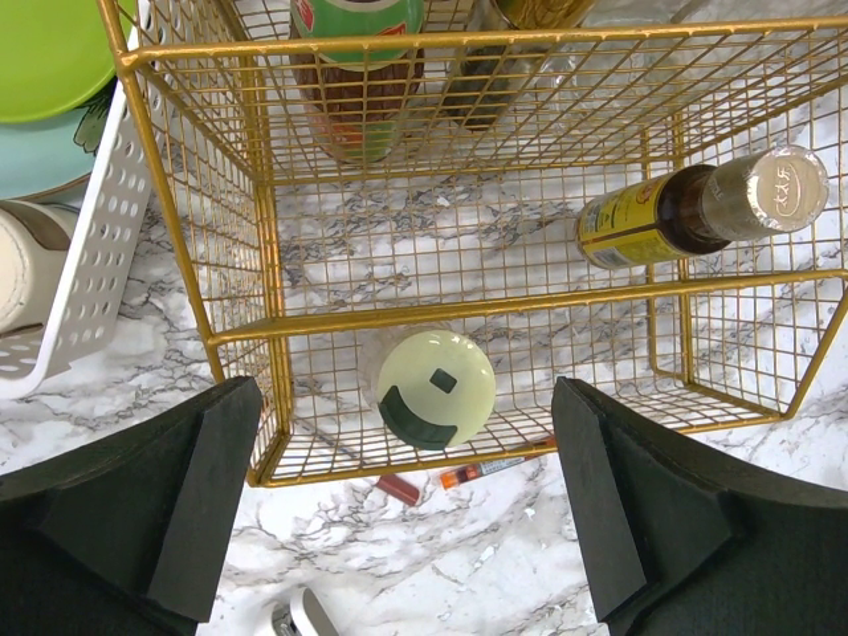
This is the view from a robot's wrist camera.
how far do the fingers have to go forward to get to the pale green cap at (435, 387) 1 in ahead.
